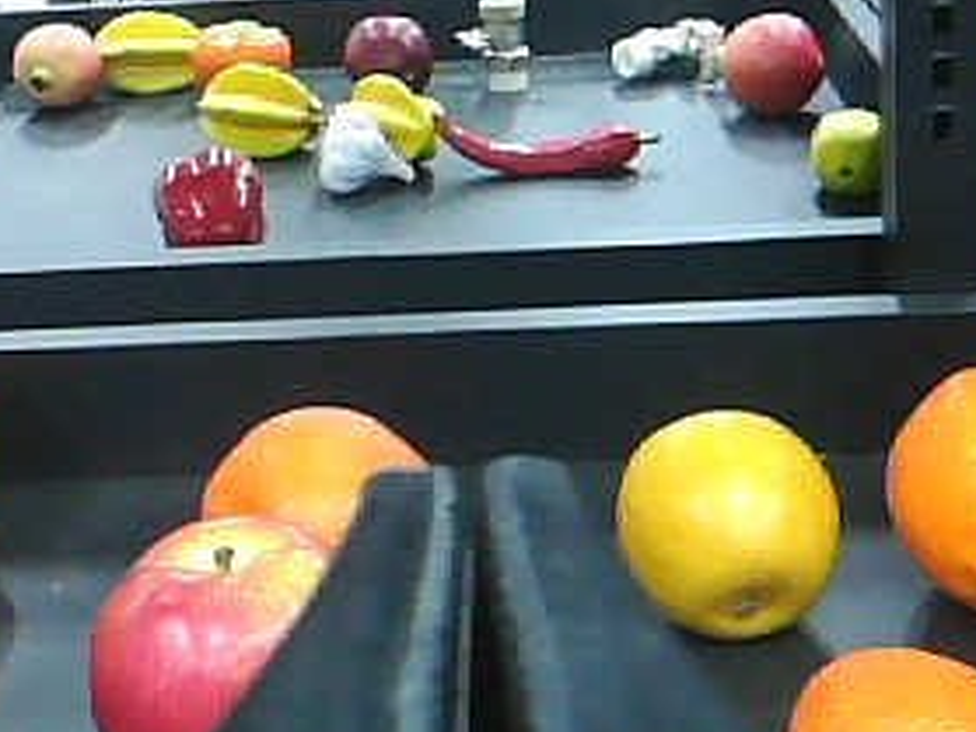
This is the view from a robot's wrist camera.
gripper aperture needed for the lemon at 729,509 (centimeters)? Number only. 8.2
